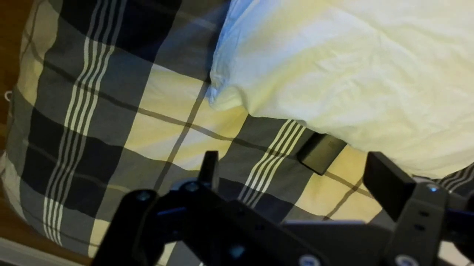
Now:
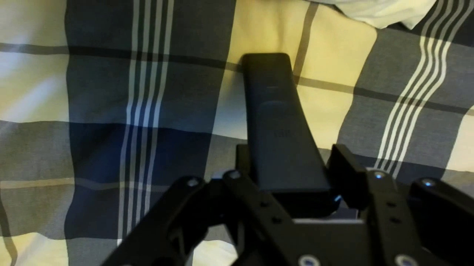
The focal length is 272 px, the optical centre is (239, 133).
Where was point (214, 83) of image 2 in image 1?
[306, 180]
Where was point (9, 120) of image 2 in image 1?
[177, 166]
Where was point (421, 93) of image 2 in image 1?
hidden
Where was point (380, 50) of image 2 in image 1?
hidden
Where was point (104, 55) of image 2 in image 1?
[251, 149]
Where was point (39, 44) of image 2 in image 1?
[217, 134]
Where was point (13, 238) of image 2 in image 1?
hidden
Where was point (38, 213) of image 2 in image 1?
hidden
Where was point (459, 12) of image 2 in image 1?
[461, 179]
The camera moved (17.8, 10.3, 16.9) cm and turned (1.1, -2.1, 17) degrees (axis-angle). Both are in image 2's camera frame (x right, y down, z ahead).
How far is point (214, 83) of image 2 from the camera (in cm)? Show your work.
Same point in image 1: (306, 180)
Lens distortion: small
With the camera's turn undone = (306, 180) rotated by (-1.1, 2.1, -17) degrees = (329, 162)
Shift in x = 329 - 214 = 115 px
Pixels from centre = 329 - 239 = 90 px
Depth = (focal length * move right - pixels from centre * move ahead) / shift = (272 * 17.8 - 90 * 16.9) / 115 = (4841.6 - 1521) / 115 = 3320.6 / 115 = 28.9 cm
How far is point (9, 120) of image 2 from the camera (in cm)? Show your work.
Same point in image 1: (177, 166)
Lens distortion: small
With the camera's turn undone = (177, 166) rotated by (-1.1, 2.1, -17) degrees = (200, 186)
Shift in x = 200 - 9 = 191 px
Pixels from centre = 200 - 239 = -39 px
Depth = (focal length * move right - pixels from centre * move ahead) / shift = (272 * 17.8 - (-39) * 16.9) / 191 = (4841.6 - (-659.1)) / 191 = 5500.7 / 191 = 28.8 cm
